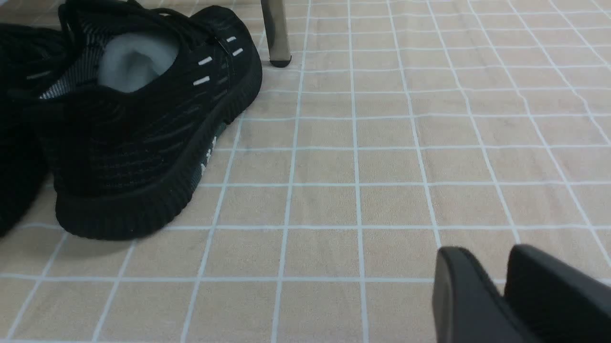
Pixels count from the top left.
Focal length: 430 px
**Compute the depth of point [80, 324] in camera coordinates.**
approximately 265 mm

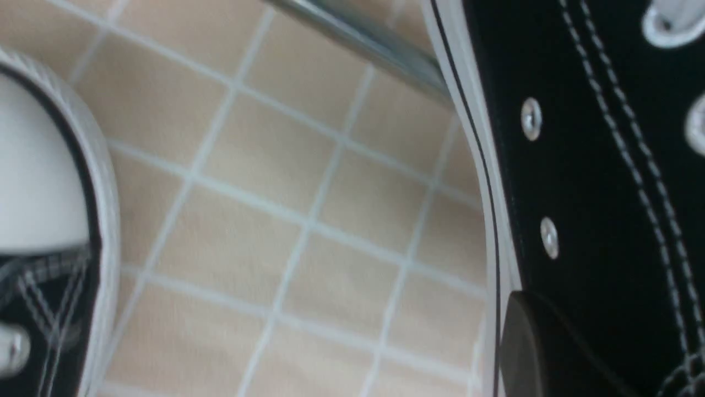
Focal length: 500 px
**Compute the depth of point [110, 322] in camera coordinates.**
approximately 162 mm

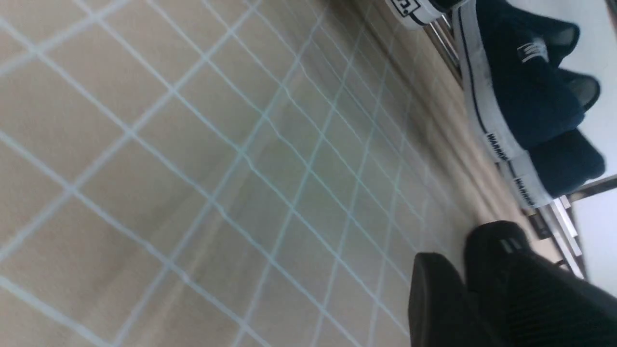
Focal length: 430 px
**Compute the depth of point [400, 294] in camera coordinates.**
approximately 326 mm

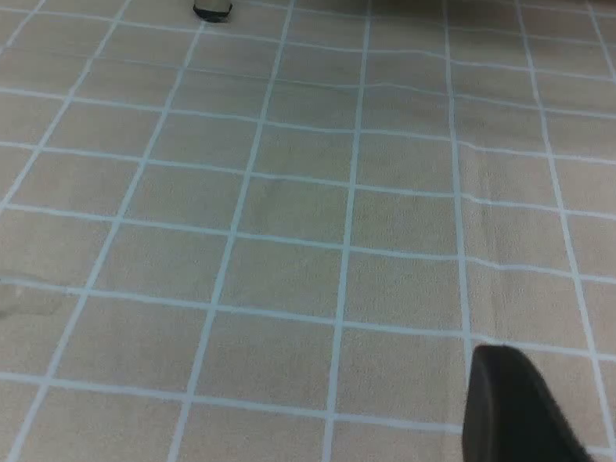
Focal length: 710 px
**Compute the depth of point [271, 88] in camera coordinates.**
approximately 374 mm

